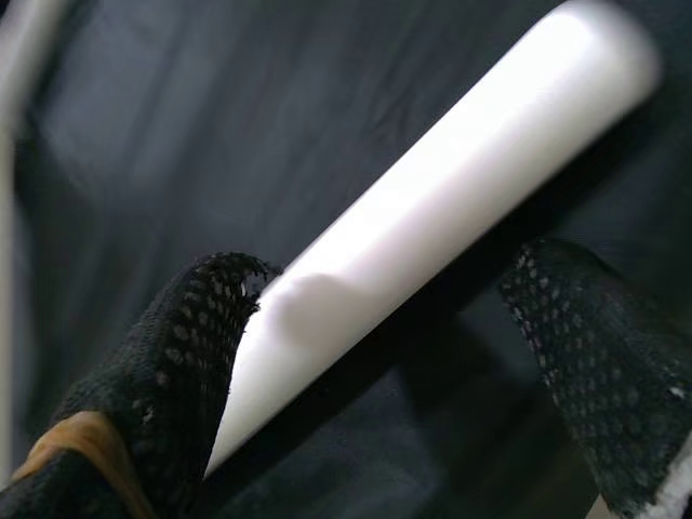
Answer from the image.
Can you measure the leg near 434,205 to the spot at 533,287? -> 2.9 cm.
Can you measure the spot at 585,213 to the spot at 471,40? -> 5.7 cm.
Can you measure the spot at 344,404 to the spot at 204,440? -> 8.0 cm.
